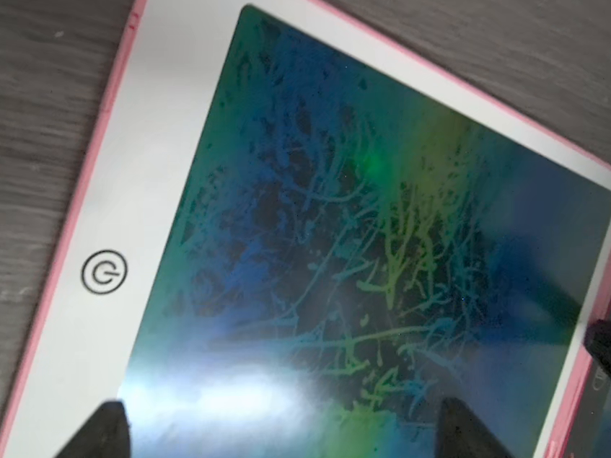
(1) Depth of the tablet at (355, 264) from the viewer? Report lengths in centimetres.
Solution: around 18.9 cm
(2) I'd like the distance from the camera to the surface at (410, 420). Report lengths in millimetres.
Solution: around 227 mm
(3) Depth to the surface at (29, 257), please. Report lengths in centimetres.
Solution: around 13.0 cm
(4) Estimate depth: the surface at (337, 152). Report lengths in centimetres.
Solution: around 17.2 cm
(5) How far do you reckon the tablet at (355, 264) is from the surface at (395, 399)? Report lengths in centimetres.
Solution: around 6.5 cm
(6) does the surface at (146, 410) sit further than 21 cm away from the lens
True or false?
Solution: false
